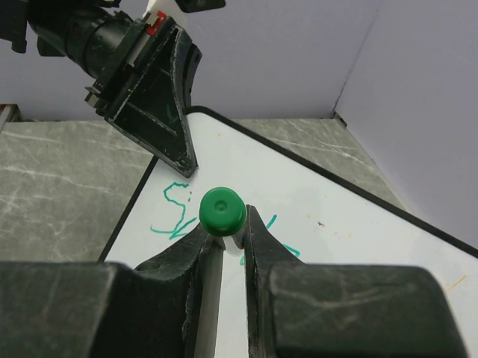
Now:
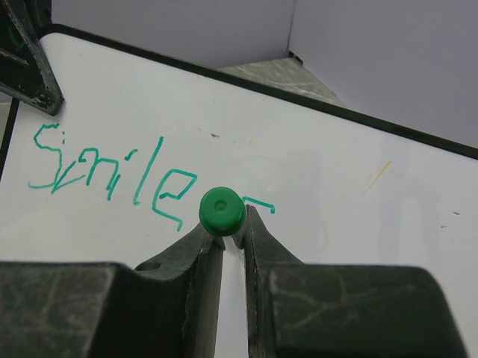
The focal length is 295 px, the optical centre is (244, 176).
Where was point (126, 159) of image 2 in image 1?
hidden
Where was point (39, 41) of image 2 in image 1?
[186, 117]
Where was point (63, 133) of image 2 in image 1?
[190, 192]
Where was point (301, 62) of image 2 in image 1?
[345, 124]
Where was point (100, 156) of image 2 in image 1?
hidden
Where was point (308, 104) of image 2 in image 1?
[400, 215]
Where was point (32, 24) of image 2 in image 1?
[184, 103]
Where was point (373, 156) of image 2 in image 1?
[448, 267]
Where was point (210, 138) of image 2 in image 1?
[316, 224]
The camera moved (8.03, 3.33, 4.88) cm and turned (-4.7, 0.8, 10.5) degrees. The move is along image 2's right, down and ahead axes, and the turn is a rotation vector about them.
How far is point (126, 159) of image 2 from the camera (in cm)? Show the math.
Match in image 1: hidden, so can't triangulate
Depth by eye ≈ 20.1 cm
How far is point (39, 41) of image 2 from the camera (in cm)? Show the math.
Match in image 1: (186, 117)
Lens distortion: small
Without the rotation = (186, 117) rotated by (4.7, -0.8, -10.5) degrees = (168, 104)
Parallax in x = 168 − 39 = 129 px
Pixels from centre = 168 − 244 = -76 px
Depth = (focal length × move right − pixels from centre × move ahead) / parallax = (295 × 8.03 − (-76) × 4.88) / 129 = (2368.85 − (-370.88)) / 129 = 2739.73 / 129 = 21.2 cm
